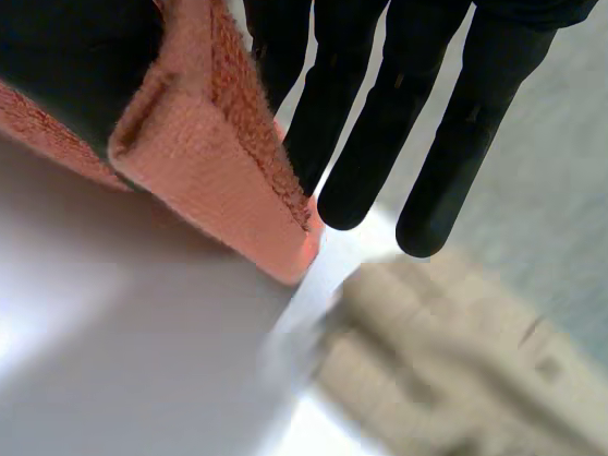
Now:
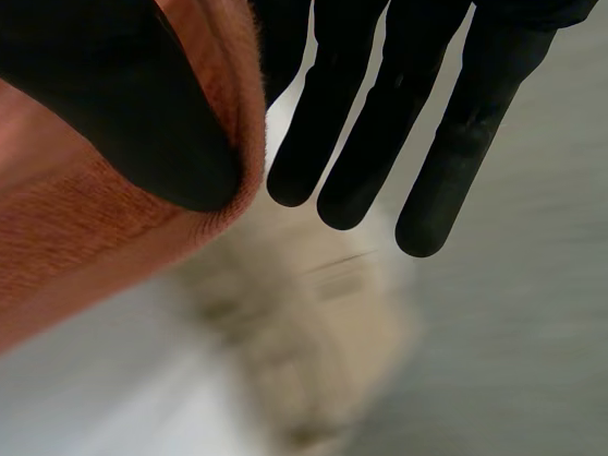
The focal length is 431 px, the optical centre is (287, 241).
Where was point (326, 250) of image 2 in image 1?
[511, 321]
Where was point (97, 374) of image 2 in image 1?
out of view
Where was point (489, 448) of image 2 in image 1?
out of view
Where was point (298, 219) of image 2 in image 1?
[469, 294]
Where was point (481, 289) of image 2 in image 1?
out of view
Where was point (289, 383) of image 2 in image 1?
out of view
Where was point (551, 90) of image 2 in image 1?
out of view
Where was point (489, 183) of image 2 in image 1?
[598, 200]
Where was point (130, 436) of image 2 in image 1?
out of view
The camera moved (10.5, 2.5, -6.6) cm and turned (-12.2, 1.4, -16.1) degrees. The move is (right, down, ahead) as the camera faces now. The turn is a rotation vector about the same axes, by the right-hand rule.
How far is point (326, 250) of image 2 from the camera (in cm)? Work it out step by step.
In image 1: (511, 321)
Lens distortion: small
Without the rotation = (511, 321) rotated by (12.2, -1.4, 16.1) degrees = (474, 284)
Disparity in x = 474 − 326 = 148 px
Pixels from centre = 474 − 287 = 187 px
Depth = (focal length × move right − pixels from centre × move ahead) / disparity = (431 × 10.5 − 187 × (-6.6)) / 148 = (4525.5 − (-1234.2)) / 148 = 5759.7 / 148 = 38.9 cm
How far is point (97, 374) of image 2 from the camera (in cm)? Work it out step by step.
In image 1: out of view, so can't triangulate
Depth ≈ 24.7 cm
